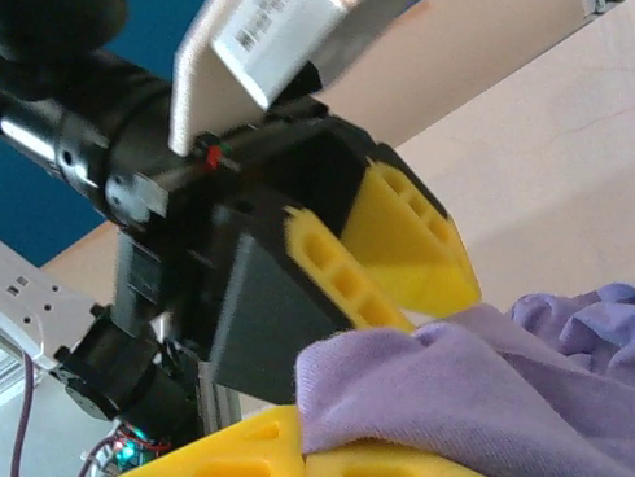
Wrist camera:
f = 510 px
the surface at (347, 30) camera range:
132 millimeters
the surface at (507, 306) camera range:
417 millimeters
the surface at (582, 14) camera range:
779 millimeters
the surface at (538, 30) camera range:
773 millimeters
